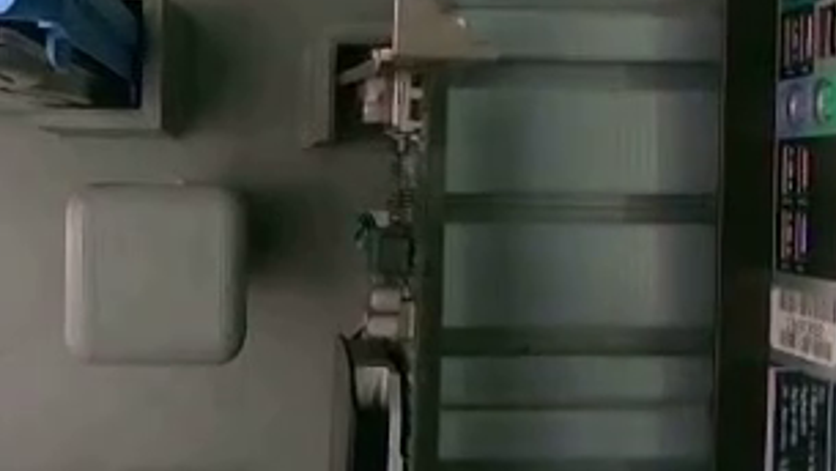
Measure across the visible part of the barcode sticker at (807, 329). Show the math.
Physical span ≈ 1.8 cm
Edges: (807, 291), (807, 360)
Span in pixels = 360 − 291 = 69 px
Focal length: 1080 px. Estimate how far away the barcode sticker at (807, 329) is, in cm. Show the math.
Distance from the camera = focal length × physical span ÷ span in pixels = 1080 × 1.8 ÷ 69 = 28.2 cm
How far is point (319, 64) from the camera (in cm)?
27.5
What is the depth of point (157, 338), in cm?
17.3
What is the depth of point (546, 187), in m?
0.32
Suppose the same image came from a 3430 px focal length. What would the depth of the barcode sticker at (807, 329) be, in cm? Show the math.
Distance from the camera = focal length × physical span ÷ span in pixels = 3430 × 1.8 ÷ 69 = 89.5 cm
